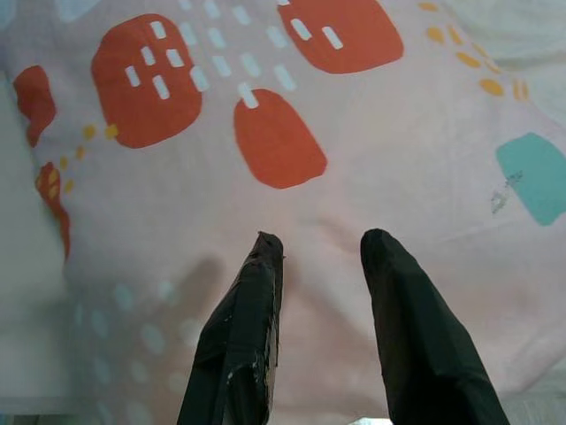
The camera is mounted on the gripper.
Which one is deeper in the image, the spot at <103, 117> or the spot at <207, 250>? The spot at <103, 117>.
Report the depth value at the spot at <181, 200>. About 16.7 cm.
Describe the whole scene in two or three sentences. Two dark gripper fingers reach in from the bottom of the view over a pale, fabric-like surface. The surface is printed with rounded red patches, a teal patch, and small white and yellow marks. Plain whitish areas show along the left side and in the upper right corner.
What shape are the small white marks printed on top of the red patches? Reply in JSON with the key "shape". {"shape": "rectangle"}
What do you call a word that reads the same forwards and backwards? A palindrome
Give me the range from the camera to the spot seen at <293, 142>. About 16.8 cm.
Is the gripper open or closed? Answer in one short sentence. The gripper is open.
From this vantage point, how far off is the spot at <38, 371>? About 24.1 cm.
